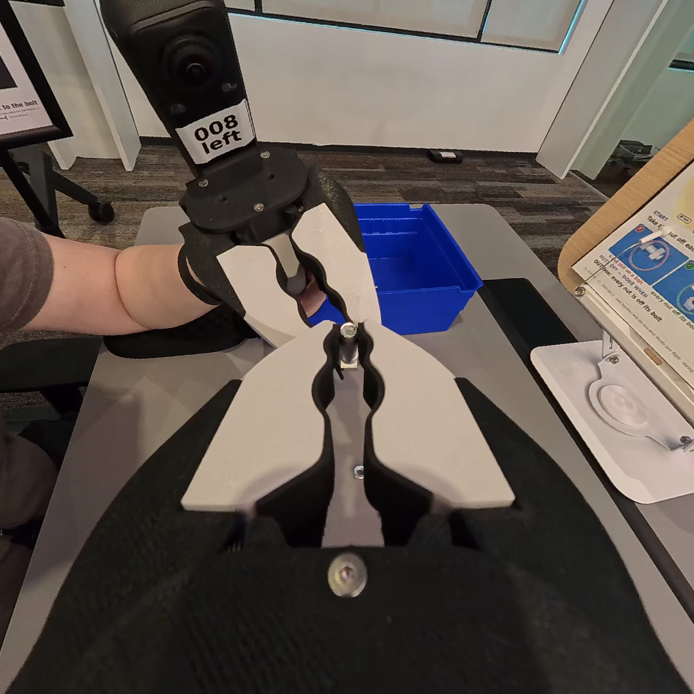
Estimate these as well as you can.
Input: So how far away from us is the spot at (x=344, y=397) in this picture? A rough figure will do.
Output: About 43 centimeters.
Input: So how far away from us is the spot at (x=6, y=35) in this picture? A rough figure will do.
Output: About 57 centimeters.
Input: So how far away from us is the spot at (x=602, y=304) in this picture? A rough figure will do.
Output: About 36 centimeters.
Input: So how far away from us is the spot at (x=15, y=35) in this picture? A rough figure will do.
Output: About 58 centimeters.
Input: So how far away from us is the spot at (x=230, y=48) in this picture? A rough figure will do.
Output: About 14 centimeters.
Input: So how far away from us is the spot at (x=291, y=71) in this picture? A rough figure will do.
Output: About 226 centimeters.
